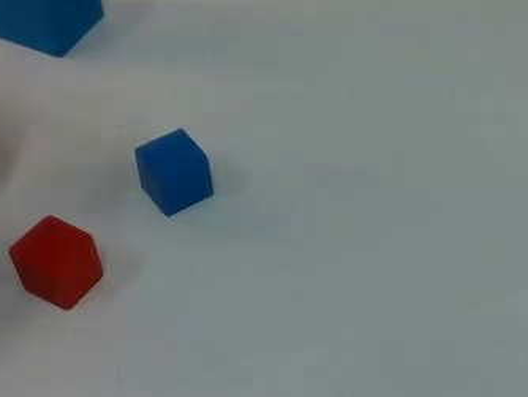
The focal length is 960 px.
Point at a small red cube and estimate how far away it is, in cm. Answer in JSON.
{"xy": [57, 261], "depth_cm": 45.9}
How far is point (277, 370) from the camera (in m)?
0.456
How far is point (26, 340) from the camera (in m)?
0.462
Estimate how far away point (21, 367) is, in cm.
45.2
